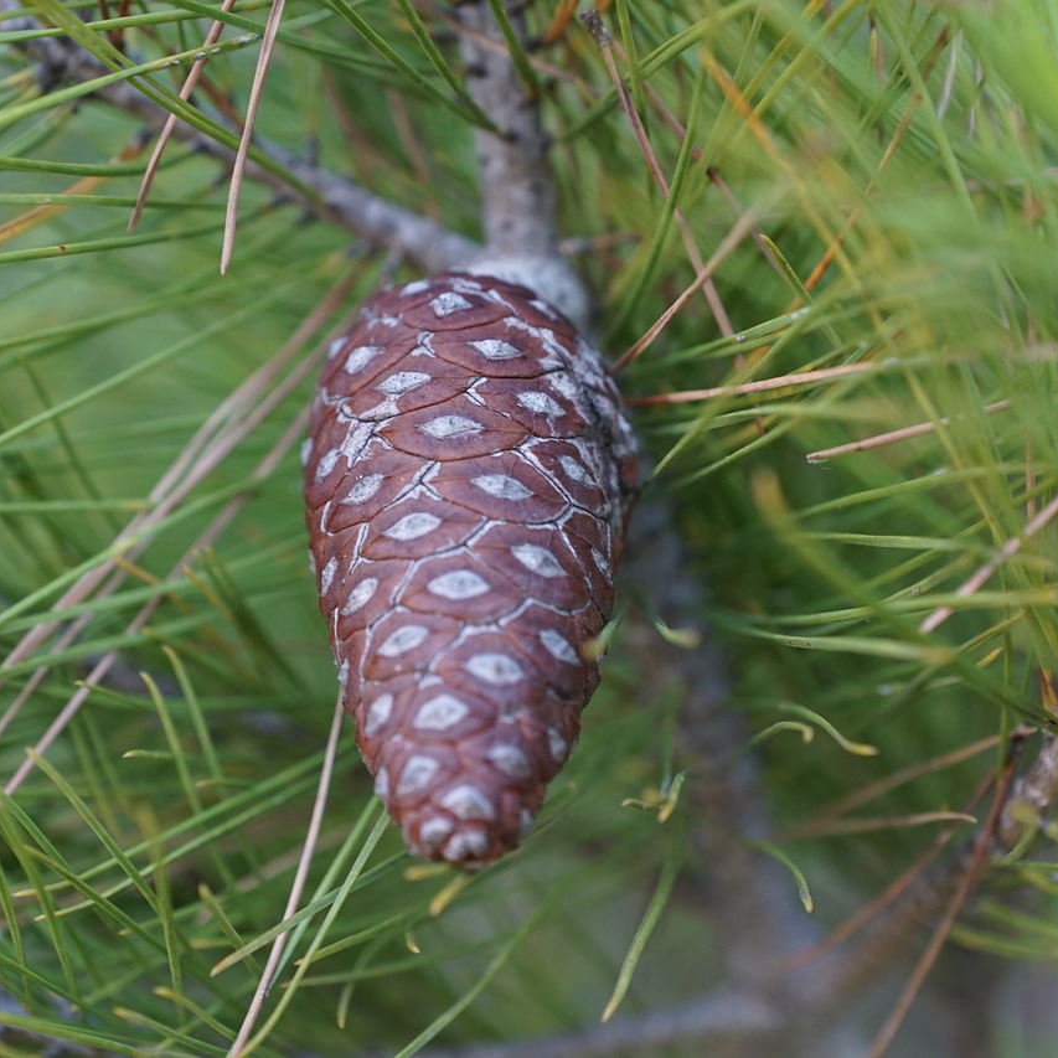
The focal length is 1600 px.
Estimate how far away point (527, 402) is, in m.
0.240
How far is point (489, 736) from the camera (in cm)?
21.1
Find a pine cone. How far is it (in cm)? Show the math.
Location: (465, 548)
Opposite edges: (460, 272), (470, 867)
Size in pixels = √((470 - 460)² + (867 - 272)²) = 595 px
Real size ≈ 8.6 cm
Depth = focal length × real size / size in pixels = 1600 × 8.6 / 595 = 23.1 cm
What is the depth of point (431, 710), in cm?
21.3
